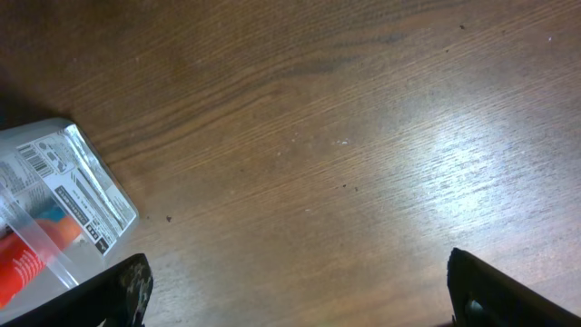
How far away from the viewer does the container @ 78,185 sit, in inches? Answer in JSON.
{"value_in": 8}
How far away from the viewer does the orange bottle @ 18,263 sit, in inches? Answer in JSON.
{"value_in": 6}
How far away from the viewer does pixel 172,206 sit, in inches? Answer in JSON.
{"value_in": 11}
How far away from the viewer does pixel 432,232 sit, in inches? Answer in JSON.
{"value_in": 11}
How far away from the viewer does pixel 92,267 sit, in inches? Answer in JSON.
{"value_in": 8}
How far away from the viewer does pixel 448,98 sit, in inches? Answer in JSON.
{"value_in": 9}
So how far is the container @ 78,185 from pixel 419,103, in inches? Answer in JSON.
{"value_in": 10}
